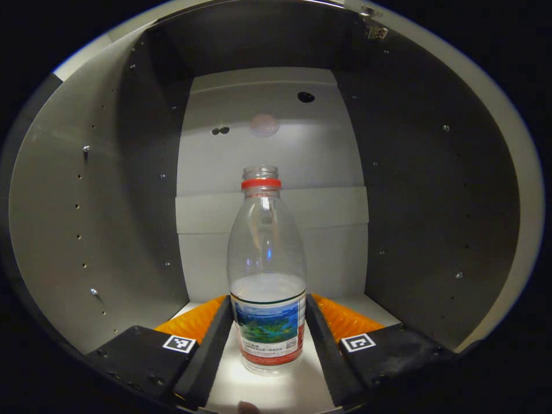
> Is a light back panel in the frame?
yes
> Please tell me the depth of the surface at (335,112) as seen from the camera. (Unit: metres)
0.334
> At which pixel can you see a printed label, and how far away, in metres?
(269,331), 0.101 m
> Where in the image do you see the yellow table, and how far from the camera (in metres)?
not found
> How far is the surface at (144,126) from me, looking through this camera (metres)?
0.200
